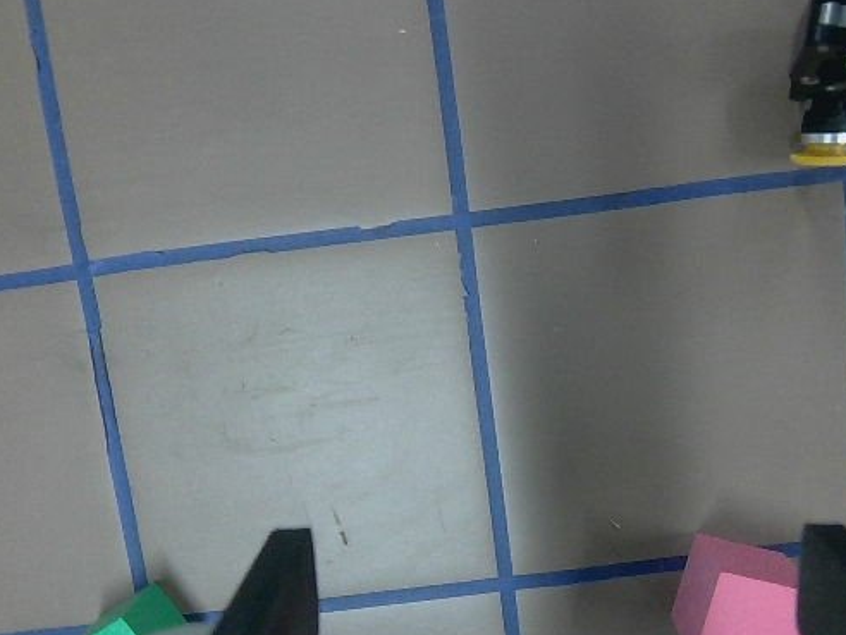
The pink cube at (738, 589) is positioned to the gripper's right.
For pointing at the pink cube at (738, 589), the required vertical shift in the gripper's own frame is down.
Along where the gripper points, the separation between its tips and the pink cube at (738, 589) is 28 centimetres.
